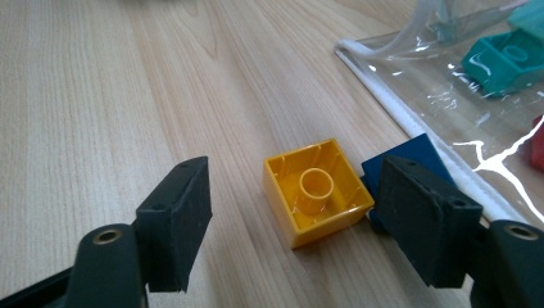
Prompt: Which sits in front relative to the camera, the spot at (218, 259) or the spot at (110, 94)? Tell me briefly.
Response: The spot at (218, 259), it seems.

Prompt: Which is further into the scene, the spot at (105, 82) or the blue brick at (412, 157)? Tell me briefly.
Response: Looks like the spot at (105, 82).

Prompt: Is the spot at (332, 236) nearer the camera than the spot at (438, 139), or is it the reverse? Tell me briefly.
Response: Closer: the spot at (332, 236)

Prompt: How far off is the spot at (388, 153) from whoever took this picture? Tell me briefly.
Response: 0.099 meters.

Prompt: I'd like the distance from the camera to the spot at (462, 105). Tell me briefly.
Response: Around 0.164 meters.

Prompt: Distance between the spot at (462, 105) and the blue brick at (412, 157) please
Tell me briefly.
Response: Somewhere around 0.100 meters.

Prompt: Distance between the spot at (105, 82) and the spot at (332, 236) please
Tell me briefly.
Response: Around 0.147 meters, point to point.

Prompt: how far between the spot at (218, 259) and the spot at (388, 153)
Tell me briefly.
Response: 0.076 meters

